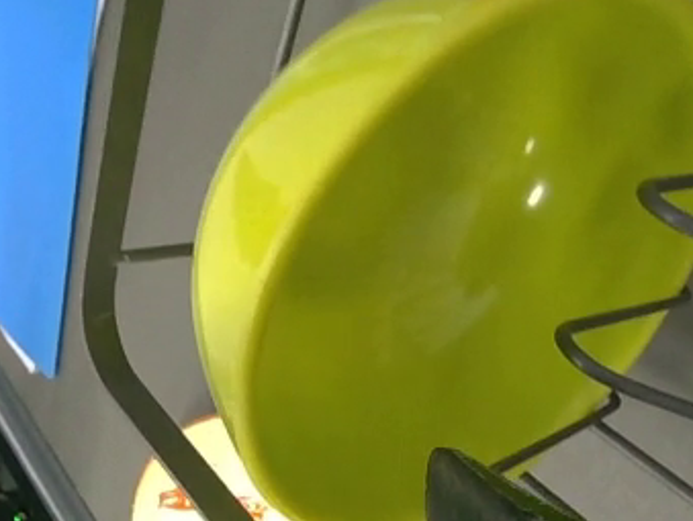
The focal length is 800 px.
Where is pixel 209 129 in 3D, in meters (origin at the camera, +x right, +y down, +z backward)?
(-0.056, -0.053, -0.330)

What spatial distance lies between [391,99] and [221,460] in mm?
241

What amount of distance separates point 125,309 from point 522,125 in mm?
271

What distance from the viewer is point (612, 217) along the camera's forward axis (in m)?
0.18

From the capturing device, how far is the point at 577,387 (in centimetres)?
19.2

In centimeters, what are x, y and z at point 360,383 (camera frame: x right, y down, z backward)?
(0.3, 2.7, -17.8)

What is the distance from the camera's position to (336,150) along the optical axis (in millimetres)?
118

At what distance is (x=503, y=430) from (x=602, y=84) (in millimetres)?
76

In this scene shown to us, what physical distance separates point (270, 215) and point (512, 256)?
82mm

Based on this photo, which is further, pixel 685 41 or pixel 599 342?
pixel 599 342

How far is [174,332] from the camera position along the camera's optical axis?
367mm

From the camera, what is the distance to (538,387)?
0.19 metres

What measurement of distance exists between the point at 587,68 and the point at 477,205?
0.117 feet

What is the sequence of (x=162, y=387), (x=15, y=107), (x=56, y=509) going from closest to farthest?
(x=162, y=387), (x=15, y=107), (x=56, y=509)

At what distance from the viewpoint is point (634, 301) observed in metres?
0.19

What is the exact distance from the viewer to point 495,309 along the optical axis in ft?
0.63

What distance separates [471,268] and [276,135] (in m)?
0.07

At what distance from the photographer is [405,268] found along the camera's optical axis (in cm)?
18.3

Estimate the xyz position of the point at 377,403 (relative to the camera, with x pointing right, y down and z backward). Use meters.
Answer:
(0.007, 0.032, -0.178)

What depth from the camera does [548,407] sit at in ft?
0.63

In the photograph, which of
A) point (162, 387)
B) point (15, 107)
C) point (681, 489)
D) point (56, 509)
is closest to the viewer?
point (681, 489)

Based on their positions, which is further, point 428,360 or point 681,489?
point 681,489

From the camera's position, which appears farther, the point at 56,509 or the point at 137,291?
the point at 56,509
